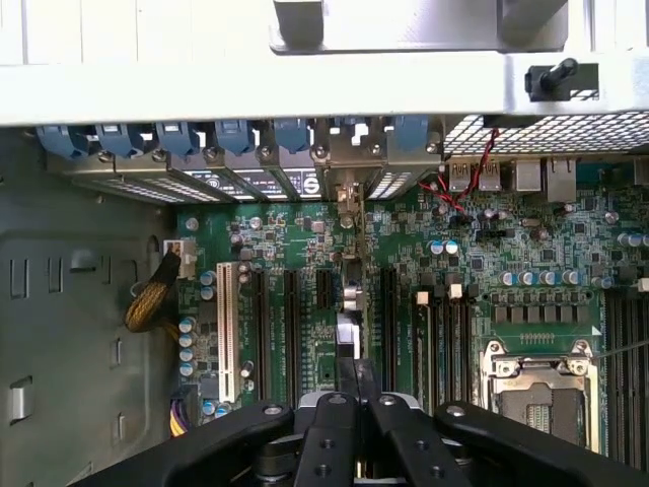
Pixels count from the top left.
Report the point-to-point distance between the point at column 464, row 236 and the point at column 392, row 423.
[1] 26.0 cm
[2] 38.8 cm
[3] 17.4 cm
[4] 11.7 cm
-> 3
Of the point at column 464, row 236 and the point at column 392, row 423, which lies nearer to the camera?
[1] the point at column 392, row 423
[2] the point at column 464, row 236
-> 1
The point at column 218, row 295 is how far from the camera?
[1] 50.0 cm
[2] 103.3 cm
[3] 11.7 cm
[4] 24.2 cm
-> 4
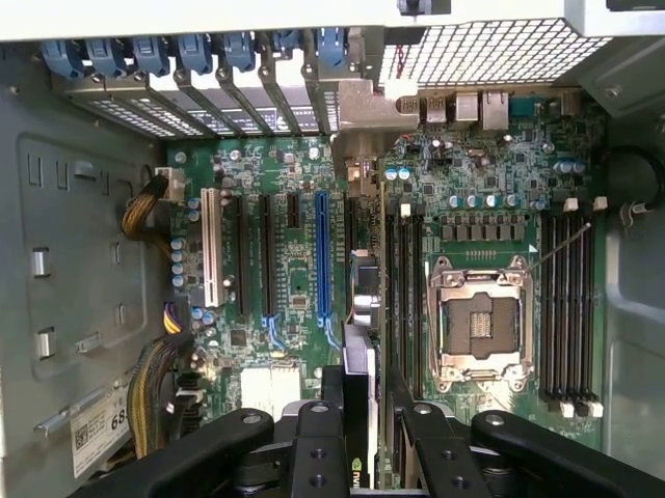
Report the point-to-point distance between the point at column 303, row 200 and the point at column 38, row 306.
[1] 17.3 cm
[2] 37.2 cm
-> 1
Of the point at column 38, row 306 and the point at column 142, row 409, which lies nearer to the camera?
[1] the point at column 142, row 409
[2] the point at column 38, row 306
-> 2
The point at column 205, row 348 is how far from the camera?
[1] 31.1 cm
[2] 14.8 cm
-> 1
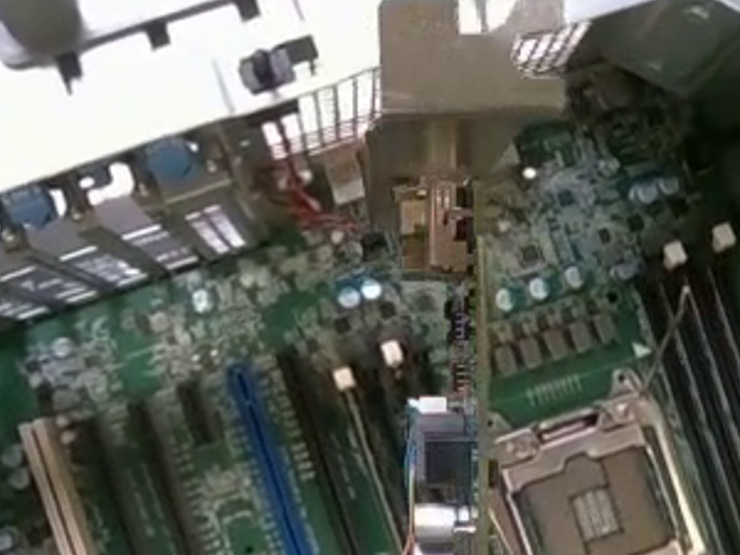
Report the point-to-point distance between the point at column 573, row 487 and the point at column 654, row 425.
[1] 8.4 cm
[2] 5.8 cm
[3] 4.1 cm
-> 3
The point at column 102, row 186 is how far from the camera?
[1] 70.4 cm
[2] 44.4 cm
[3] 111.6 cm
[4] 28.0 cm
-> 4
